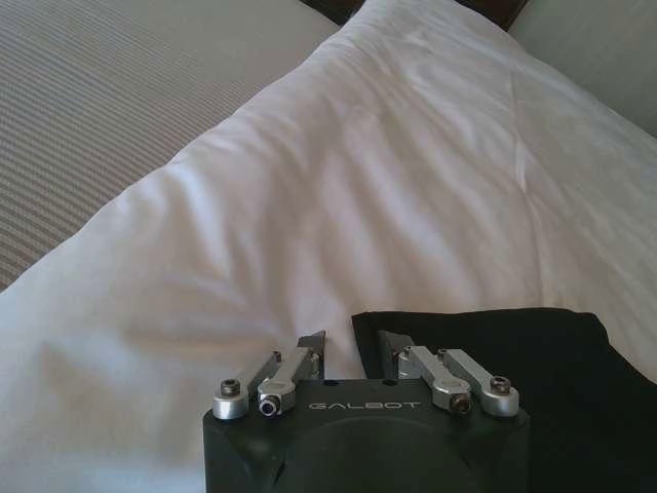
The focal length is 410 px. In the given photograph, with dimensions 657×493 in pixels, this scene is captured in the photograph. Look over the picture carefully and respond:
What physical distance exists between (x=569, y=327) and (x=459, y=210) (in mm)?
131

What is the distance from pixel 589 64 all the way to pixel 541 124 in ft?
8.95

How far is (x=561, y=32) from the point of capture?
2661mm

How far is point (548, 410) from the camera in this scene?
0.24m

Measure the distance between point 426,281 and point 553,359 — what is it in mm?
98

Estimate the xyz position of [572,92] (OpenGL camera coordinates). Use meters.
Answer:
(0.576, 0.380, -0.962)

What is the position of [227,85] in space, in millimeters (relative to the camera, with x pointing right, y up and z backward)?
(-178, 284, -689)

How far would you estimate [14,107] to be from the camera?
0.45m

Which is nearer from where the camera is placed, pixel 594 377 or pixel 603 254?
pixel 594 377

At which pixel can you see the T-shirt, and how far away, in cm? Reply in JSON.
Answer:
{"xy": [493, 361], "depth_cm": 25.7}

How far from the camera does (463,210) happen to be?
14.38 inches

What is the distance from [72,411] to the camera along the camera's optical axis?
14.5 centimetres

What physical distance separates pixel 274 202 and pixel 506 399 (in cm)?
19.5

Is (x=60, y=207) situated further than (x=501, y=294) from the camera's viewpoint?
Yes

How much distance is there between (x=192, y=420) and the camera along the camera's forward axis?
160mm

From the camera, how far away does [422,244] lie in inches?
12.28

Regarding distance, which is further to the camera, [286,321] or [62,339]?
[286,321]

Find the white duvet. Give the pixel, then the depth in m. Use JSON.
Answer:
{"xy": [339, 205], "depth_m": 0.307}

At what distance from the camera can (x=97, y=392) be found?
0.15 meters
